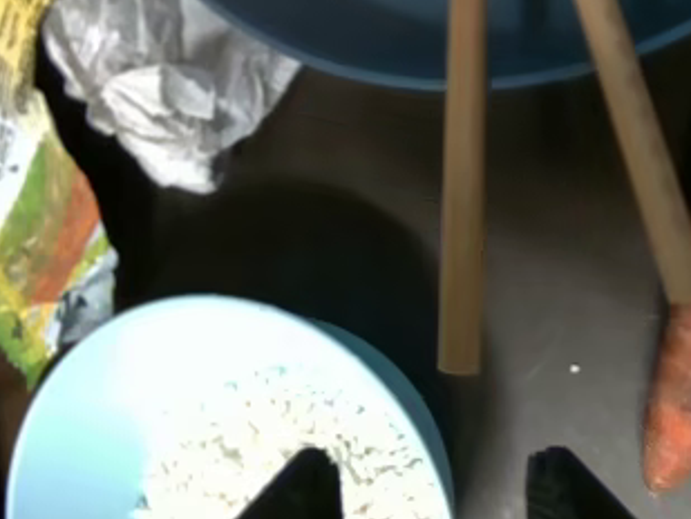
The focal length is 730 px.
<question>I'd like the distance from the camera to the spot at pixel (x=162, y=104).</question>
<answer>18.8 cm</answer>
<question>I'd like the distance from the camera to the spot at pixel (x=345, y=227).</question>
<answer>21.2 cm</answer>
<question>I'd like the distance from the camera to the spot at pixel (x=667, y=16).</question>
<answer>14.3 cm</answer>
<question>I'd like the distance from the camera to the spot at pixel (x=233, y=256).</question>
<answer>22.5 cm</answer>
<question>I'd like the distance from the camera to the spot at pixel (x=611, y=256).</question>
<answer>18.6 cm</answer>
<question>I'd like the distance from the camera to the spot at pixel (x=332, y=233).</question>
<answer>21.4 cm</answer>
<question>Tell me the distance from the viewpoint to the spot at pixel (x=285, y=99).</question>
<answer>21.6 cm</answer>
